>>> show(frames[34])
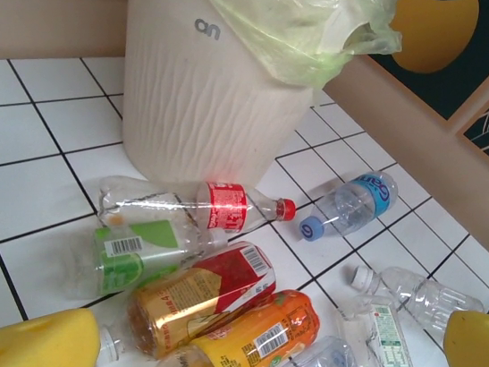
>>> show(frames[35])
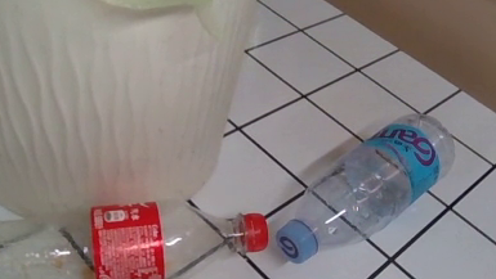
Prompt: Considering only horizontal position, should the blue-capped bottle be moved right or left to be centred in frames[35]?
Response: left

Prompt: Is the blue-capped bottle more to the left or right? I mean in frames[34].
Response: right

